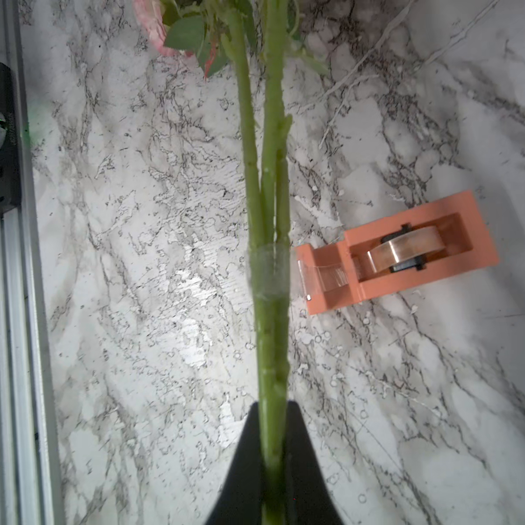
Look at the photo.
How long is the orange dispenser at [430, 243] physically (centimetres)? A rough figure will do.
Around 11cm.
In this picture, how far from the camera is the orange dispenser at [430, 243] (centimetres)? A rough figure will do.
Around 17cm.
